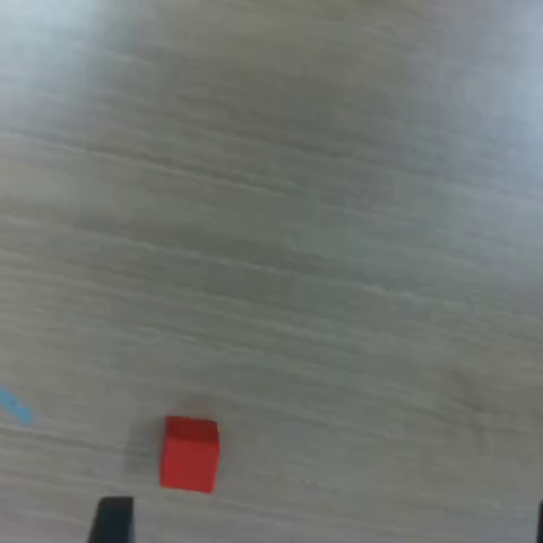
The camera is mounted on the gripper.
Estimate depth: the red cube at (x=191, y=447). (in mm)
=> I'd estimate 317 millimeters.
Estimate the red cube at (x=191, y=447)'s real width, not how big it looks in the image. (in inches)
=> That'd be about 1.0 inches.
